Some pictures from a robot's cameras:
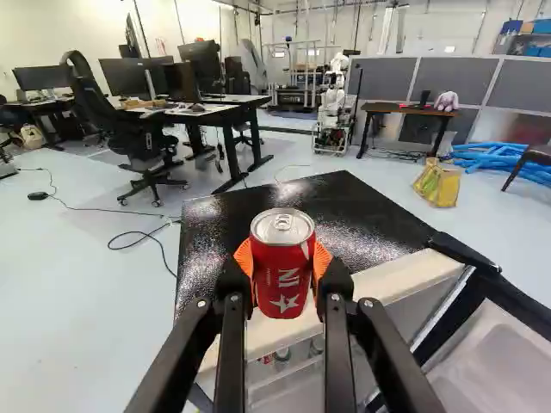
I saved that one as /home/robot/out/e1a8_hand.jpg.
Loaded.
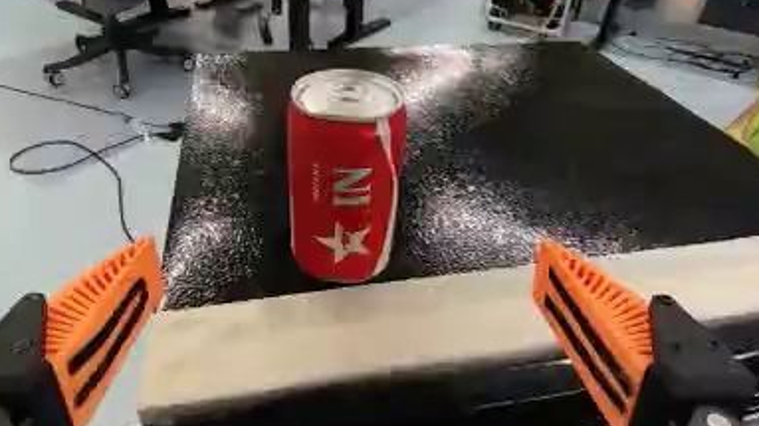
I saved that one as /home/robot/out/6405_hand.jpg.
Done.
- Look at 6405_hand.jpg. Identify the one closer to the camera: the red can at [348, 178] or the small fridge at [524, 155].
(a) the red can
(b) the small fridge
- a
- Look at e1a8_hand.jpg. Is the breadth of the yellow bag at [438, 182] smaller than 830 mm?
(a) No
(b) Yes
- b
